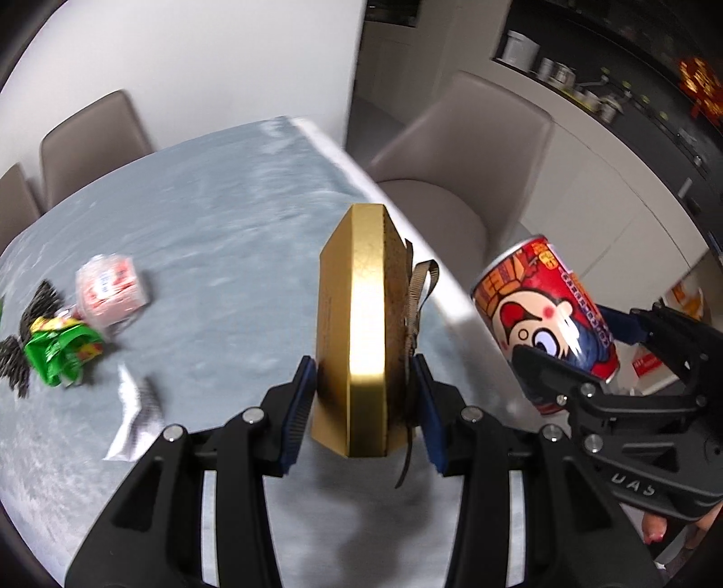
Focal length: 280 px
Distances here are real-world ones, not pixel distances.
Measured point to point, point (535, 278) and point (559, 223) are 176.1 cm apart.
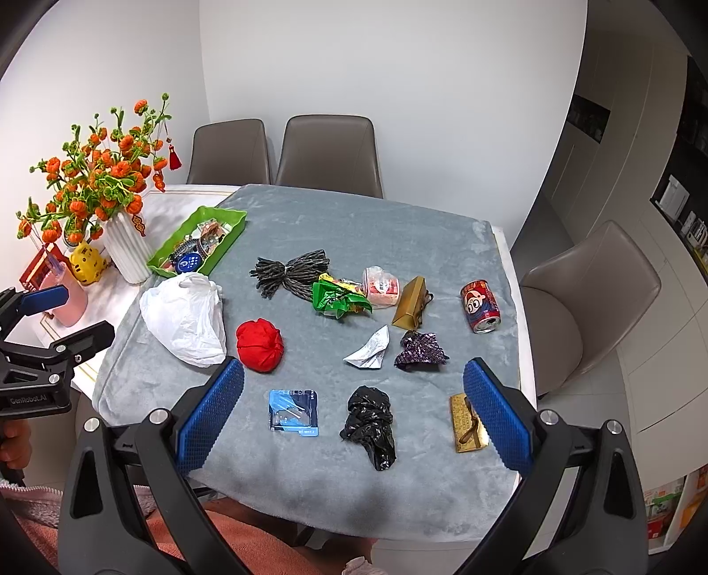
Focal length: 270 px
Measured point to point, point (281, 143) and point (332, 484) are 135.3 cm apart.
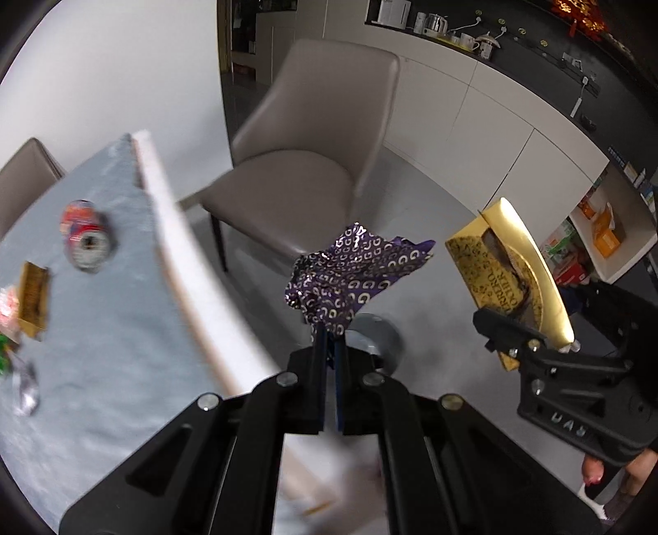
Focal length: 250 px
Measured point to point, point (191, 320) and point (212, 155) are 121.4 cm apart.
